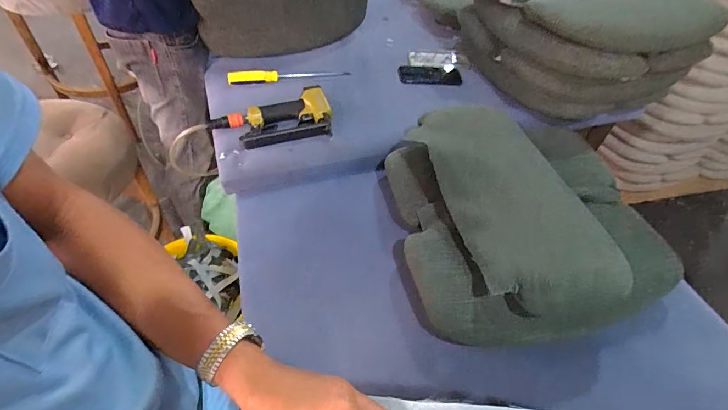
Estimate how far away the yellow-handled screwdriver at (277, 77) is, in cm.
94.7
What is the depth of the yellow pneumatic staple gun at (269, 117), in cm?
81.7
